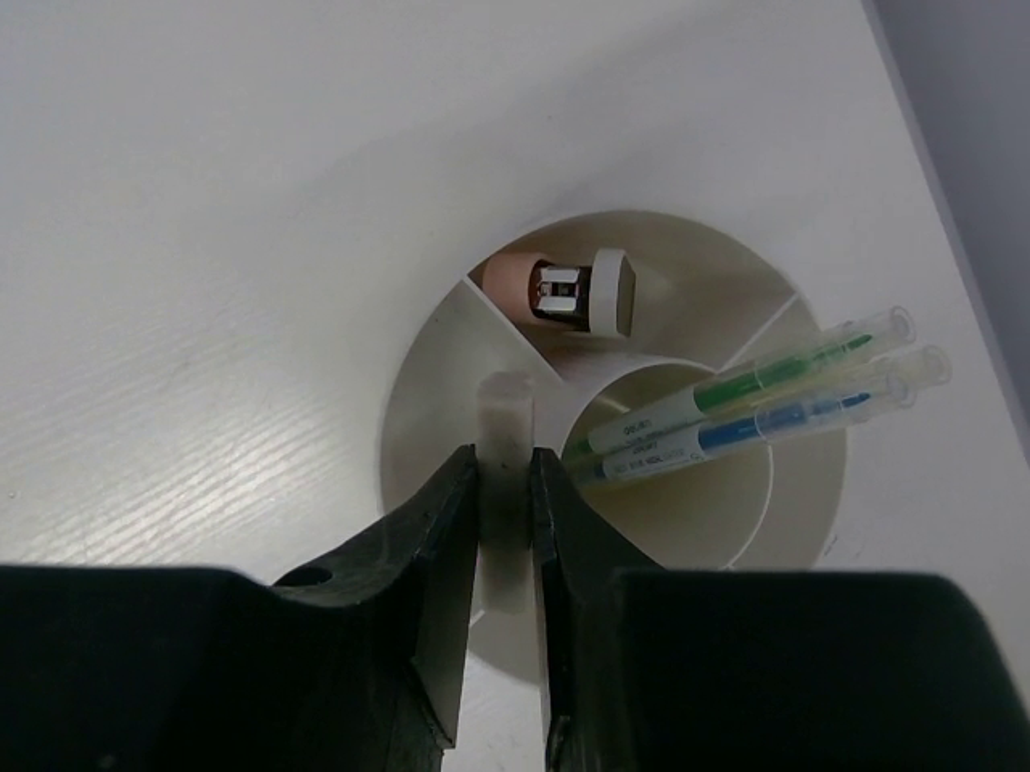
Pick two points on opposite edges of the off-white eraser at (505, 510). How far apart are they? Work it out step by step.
True span ~ 5.5 cm
Edge pixels: (505, 373), (505, 611)
Apparent span = 611 - 373 = 238 px
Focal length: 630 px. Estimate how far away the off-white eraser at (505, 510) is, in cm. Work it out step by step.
Distance = focal length * true span / apparent span = 630 * 5.5 / 238 = 14.6 cm
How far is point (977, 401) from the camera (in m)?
0.326
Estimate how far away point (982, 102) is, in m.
0.310
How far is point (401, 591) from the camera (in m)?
0.067
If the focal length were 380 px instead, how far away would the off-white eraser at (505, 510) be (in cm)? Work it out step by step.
Distance = focal length * true span / apparent span = 380 * 5.5 / 238 = 8.8 cm
